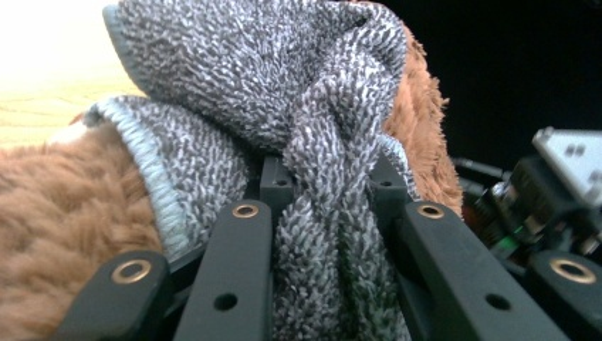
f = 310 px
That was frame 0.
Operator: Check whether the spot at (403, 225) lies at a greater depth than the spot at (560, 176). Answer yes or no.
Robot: no
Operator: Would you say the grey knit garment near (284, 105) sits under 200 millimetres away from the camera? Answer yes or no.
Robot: yes
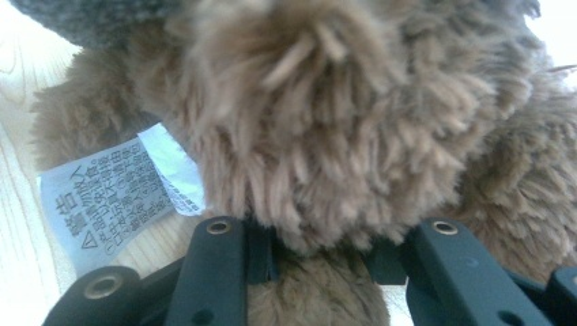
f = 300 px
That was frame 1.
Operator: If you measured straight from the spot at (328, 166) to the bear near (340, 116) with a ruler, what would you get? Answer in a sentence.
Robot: The real-world distance between the spot at (328, 166) and the bear near (340, 116) is approximately 12 millimetres.
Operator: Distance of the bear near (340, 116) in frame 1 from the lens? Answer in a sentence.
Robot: Looking through the camera, the bear near (340, 116) in frame 1 is about 66 millimetres away.
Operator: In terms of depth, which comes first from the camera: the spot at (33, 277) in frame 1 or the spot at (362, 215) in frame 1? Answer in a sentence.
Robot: For the spot at (33, 277) in frame 1 versus the spot at (362, 215) in frame 1, closer to the camera is the spot at (362, 215) in frame 1.
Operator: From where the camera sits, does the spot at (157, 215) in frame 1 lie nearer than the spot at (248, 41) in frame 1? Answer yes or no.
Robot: no
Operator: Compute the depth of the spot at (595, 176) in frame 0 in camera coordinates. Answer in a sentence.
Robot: From the lens, the spot at (595, 176) in frame 0 is about 176 millimetres away.
